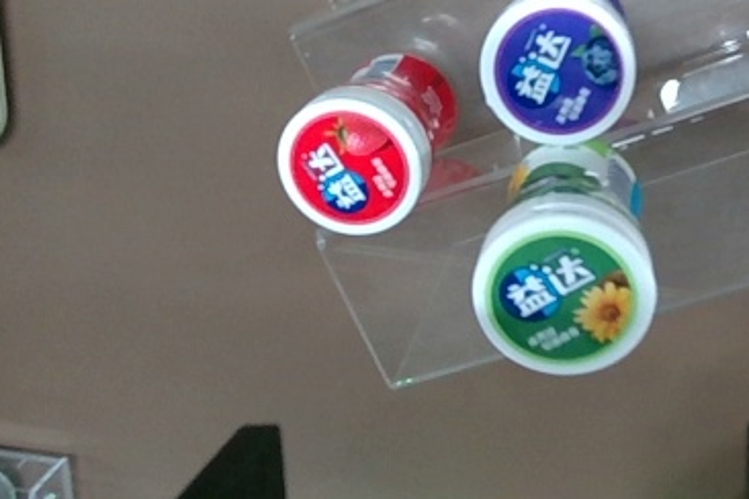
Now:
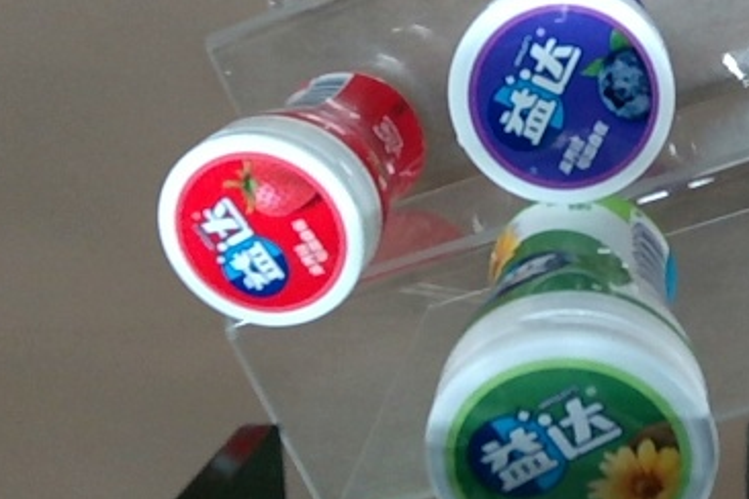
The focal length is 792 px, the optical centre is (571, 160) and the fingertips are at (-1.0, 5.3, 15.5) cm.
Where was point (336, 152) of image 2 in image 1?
[400, 110]
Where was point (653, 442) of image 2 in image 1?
[614, 283]
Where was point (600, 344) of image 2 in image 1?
[580, 222]
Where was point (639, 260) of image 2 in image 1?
[612, 182]
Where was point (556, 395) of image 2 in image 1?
[553, 253]
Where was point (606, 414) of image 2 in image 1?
[585, 265]
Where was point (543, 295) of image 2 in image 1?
[544, 196]
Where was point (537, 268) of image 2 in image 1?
[541, 185]
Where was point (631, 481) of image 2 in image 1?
[601, 309]
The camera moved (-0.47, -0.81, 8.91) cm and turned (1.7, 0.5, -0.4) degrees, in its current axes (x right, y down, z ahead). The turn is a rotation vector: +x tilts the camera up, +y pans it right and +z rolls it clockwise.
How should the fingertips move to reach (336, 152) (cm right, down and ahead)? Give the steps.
Match in image 1: (400, 110)
Lens distortion: small
Corrected for the turn = (400, 110) rotated by (-1.7, -0.5, 0.4) degrees = (393, 132)
Disparity in x = 393 − 336 = 57 px
Pixels from centre = 393 − 571 = -178 px
Depth = (focal length × move right − pixels from centre × move ahead) ÷ disparity = (792 × (-0.47) − (-178) × 8.91) ÷ 57 = (-372.24 − (-1585.98)) ÷ 57 = 1213.74 ÷ 57 = 21.3 cm
Right of the camera = (x − centre x) × depth ÷ focal length = (336 − 571) × 21.3 ÷ 792 = -6.3 cm
Down from the camera = (y − centre y) × depth ÷ focal length = (152 − 160) × 21.3 ÷ 792 = -0.2 cm
Offset = (right, down, depth) − fingertips = (-6.3, -0.2, 21.3) − (-1.0, 5.3, 15.5) = (-5.3, -5.5, 5.8) cm
Between the fingers? no
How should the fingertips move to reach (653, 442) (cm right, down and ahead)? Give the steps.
Match in image 1: (614, 283)
Lens distortion: small
Corrected for the turn = (614, 283) rotated by (-1.7, -0.5, 0.4) degrees = (606, 307)
Disparity in y = 307 − 442 = -135 px
Pixels from centre = 307 − 160 = 147 px
Depth = (focal length × move down − pixels from centre × move ahead) ÷ disparity = (792 × (-0.81) − 147 × 8.91) ÷ (-135) = (-641.52 − 1309.77) ÷ (-135) = -1951.29 ÷ (-135) = 14.5 cm
Right of the camera = (x − centre x) × depth ÷ focal length = (653 − 571) × 14.5 ÷ 792 = 1.5 cm
Down from the camera = (y − centre y) × depth ÷ focal length = (442 − 160) × 14.5 ÷ 792 = 5.2 cm
Offset = (right, down, depth) − fingertips = (1.5, 5.2, 14.5) − (-1.0, 5.3, 15.5) = (2.5, -0.1, -1.0) cm
Between the fingers? maybe
